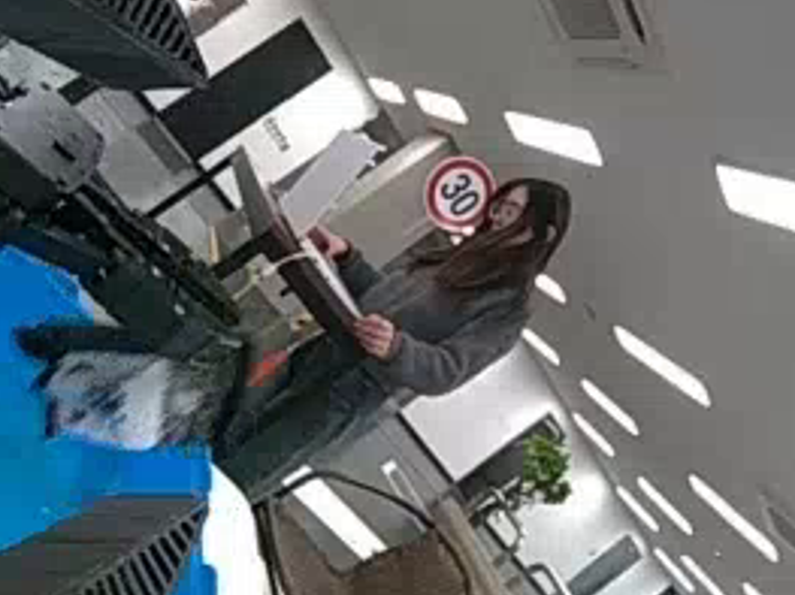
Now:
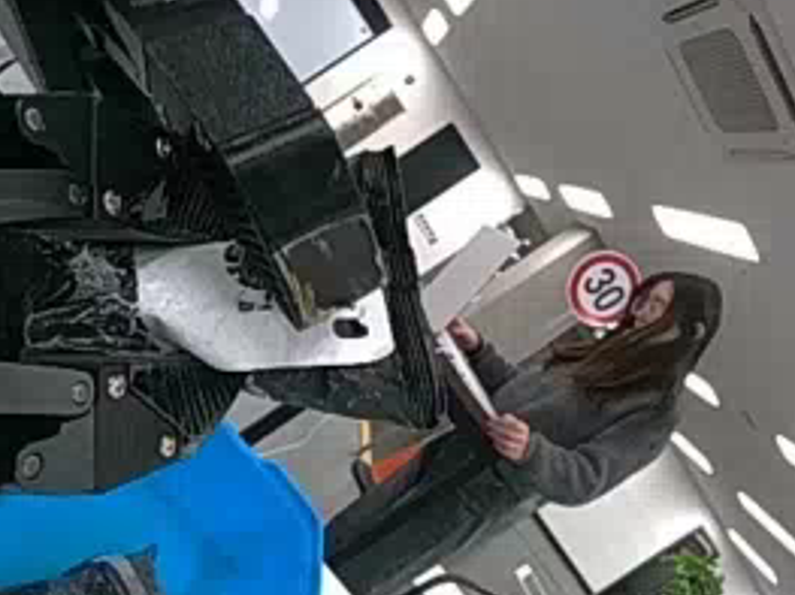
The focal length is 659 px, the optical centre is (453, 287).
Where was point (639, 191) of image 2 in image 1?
[492, 97]
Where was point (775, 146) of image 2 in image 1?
[618, 55]
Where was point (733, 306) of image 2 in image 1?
[579, 208]
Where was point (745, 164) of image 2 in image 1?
[591, 72]
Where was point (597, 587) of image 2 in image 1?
[457, 475]
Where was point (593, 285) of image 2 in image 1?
[450, 191]
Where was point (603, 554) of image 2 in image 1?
[461, 442]
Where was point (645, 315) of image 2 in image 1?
[501, 219]
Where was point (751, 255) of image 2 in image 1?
[595, 159]
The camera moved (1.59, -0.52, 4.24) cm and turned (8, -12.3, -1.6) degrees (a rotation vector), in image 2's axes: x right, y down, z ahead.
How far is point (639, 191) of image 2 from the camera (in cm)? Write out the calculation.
Same point in image 1: (492, 97)
Lens distortion: small
Corrected for the turn = (492, 97) rotated by (-8, 12.3, 1.6) degrees = (639, 192)
Disparity in y = 192 − 191 = 1 px, too small to triangulate
Estimated depth ≈ 495.0 cm
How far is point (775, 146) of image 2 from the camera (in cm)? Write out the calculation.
Same point in image 1: (618, 55)
Lens distortion: small
Corrected for the turn = (618, 55) rotated by (-8, 12.3, 1.6) degrees = (775, 147)
Disparity in y = 147 − 146 = 1 px, too small to triangulate
Estimated depth ≈ 323.0 cm
